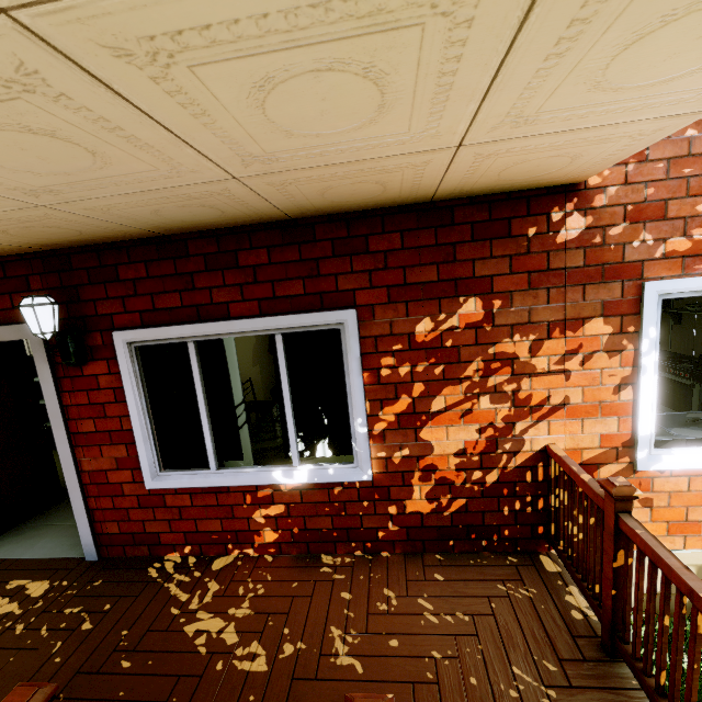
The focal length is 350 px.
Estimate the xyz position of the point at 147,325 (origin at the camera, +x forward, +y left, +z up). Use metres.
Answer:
(2.86, 1.66, 0.21)

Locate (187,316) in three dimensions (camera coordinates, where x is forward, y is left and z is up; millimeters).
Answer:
(2809, 1312, 276)

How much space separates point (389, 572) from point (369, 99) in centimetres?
309

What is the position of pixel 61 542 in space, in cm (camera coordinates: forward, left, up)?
(360, 297, -197)

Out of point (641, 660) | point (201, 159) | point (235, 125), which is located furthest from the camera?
point (641, 660)

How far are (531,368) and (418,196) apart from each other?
148 cm

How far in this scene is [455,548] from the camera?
2.94m

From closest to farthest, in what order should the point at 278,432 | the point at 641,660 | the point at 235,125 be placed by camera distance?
the point at 235,125, the point at 641,660, the point at 278,432

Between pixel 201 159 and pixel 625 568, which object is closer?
pixel 201 159

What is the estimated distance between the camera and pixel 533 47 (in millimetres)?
890

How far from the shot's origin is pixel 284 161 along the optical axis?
148 cm

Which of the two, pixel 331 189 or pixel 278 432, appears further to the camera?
pixel 278 432

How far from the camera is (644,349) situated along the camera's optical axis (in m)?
2.48

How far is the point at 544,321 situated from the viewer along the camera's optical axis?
8.34ft

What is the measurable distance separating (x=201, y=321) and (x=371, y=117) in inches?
84.1

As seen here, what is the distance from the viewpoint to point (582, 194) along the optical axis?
237cm

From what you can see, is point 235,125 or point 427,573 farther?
point 427,573

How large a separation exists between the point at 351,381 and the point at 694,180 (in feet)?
8.72

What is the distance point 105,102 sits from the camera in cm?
94

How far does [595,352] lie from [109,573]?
441cm

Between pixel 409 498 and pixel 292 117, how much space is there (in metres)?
2.73

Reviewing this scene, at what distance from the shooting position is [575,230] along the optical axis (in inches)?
95.1

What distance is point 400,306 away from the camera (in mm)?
2627
